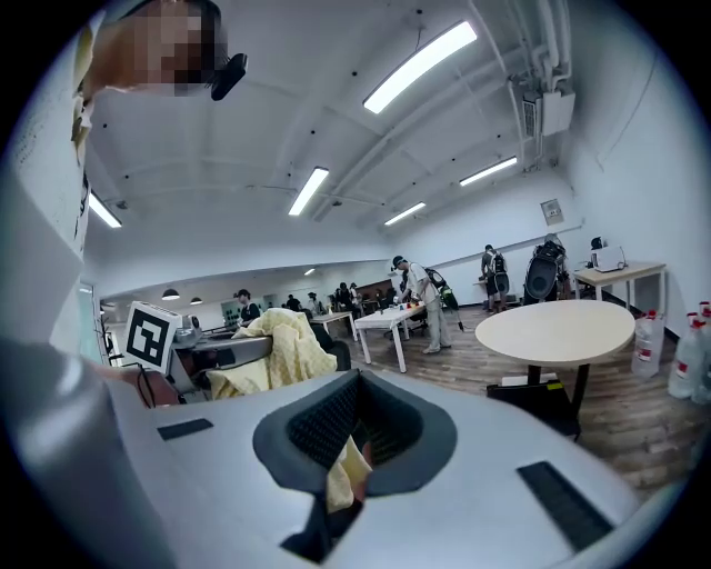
- Any idea how far the surface at (x=408, y=203) is from the surface at (x=317, y=285)?
- 4.43 m
- How far off is the surface at (x=258, y=149) from the surface at (x=371, y=275)?
- 6.04 m
- Estimate how far from the lens the surface at (x=470, y=158) is.
- 3.12 m
- Determine whether the surface at (x=264, y=277) is located at a distance greater than 10 m from the camera. Reply YES or NO.
- NO
